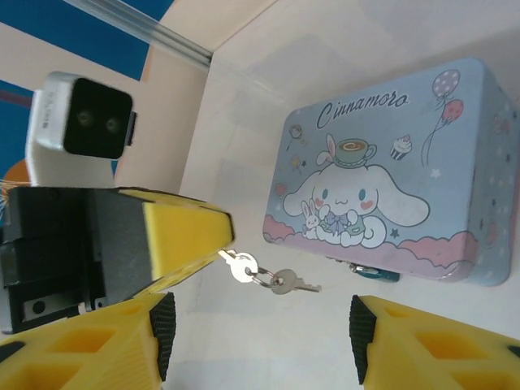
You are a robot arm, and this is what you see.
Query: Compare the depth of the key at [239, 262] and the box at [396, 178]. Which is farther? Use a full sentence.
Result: When the key at [239, 262] and the box at [396, 178] are compared by camera distance, the farther is the box.
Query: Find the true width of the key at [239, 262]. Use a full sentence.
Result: Side to side, the width of the key at [239, 262] is about 12 mm.
